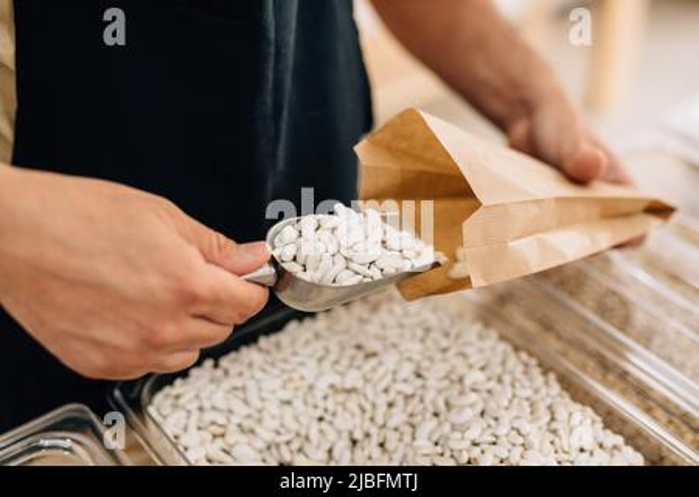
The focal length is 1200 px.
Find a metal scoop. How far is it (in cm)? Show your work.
Location: (317, 291)
Edge pixels: (243, 277), (438, 264)
Size in the image = sqrt((438 - 243)^2 + (277 - 264)^2) = 195 px
Real size ≈ 13.1 cm
Distance from the camera = focal length * real size / size in the image = 1200 * 13.1 / 195 = 80.6 cm
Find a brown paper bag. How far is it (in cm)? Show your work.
Location: (496, 202)
Edge pixels: (362, 168), (648, 230)
Size in the image = sqrt((648 - 362)^2 + (230 - 168)^2) = 293 px
Real size ≈ 21.9 cm
Distance from the camera = focal length * real size / size in the image = 1200 * 21.9 / 293 = 89.7 cm
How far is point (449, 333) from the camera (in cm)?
101.0
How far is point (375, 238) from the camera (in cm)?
85.1
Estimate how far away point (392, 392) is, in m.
0.95
